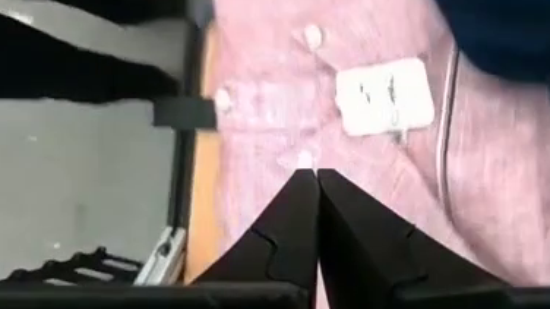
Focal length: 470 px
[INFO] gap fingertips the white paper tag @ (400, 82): 7.7 in.
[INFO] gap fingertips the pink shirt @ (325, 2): 9.6 in.
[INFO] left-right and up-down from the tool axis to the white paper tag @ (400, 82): Right 2.8 in, then down 1.2 in.
